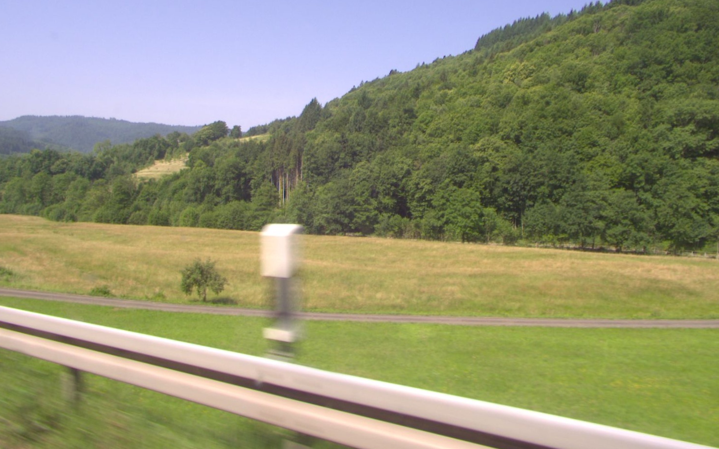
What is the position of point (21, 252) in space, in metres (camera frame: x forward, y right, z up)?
(76.92, -56.27, -4.53)

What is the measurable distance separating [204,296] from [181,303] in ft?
10.3

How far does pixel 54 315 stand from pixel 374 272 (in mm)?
39131

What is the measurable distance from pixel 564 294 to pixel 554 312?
687 centimetres

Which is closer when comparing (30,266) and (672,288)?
(672,288)

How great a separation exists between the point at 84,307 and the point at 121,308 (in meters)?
3.11

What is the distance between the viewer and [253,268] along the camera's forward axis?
215ft

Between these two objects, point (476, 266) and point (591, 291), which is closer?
point (591, 291)

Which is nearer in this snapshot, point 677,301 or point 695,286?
point 677,301

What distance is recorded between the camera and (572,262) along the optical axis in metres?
81.0

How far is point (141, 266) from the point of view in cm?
6933

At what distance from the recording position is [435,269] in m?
69.0

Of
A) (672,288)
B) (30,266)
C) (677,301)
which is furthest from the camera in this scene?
(30,266)

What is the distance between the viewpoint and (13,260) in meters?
69.4

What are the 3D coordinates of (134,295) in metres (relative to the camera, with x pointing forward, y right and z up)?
(50.14, -23.99, -7.31)

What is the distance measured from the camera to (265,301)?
51.4 m

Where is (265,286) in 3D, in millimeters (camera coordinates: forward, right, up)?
(58257, -11559, -7262)

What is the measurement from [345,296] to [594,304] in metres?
26.9

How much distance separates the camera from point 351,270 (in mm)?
65905

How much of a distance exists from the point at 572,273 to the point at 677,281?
41.6 ft

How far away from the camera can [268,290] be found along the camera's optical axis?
2220 inches

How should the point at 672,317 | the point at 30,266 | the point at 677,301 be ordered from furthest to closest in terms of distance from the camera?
the point at 30,266, the point at 677,301, the point at 672,317

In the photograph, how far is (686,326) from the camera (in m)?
45.4
